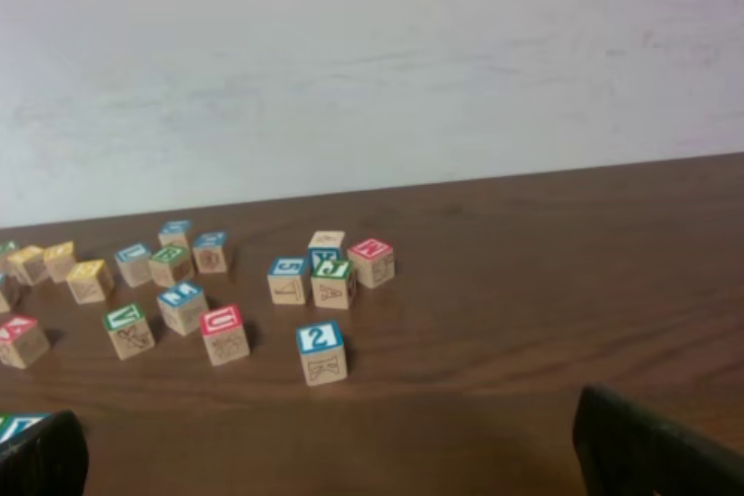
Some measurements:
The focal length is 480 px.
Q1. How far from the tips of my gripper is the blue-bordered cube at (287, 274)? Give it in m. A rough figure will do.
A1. 0.32 m

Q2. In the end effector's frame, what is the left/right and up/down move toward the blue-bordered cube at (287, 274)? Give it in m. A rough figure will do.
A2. 0.02 m to the left; 0.11 m down

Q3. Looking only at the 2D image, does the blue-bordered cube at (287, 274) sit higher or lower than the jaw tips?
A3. higher

